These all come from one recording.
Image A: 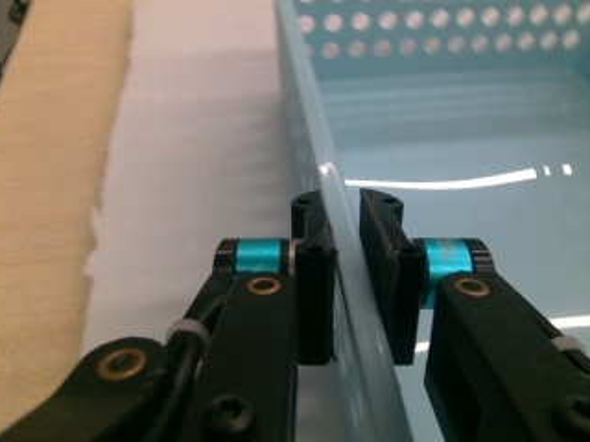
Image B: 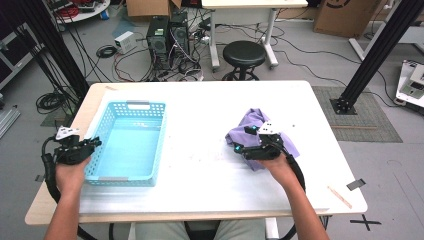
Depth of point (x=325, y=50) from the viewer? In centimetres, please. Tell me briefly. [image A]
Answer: The depth is 23.5 centimetres.
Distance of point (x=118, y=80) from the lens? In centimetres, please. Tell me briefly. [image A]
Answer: Estimated at 27.7 centimetres.
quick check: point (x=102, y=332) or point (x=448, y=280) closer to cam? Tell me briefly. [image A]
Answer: That would be point (x=448, y=280).
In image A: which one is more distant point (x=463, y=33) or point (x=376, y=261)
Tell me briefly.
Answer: point (x=463, y=33)
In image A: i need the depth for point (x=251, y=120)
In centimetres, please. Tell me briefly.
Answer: Point (x=251, y=120) sits about 23.2 centimetres away.
